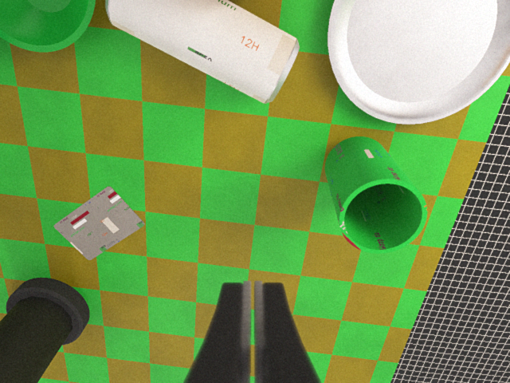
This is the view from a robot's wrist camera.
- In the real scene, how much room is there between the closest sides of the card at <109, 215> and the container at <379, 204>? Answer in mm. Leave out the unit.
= 192
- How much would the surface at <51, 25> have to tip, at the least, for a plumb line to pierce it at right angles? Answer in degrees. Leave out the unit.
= 42
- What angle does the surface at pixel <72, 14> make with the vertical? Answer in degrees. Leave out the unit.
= 48
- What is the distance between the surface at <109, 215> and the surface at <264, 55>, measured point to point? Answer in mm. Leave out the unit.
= 233
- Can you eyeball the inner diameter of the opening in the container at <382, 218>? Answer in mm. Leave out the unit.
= 53
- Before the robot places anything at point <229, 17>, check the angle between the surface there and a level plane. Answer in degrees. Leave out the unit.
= 43
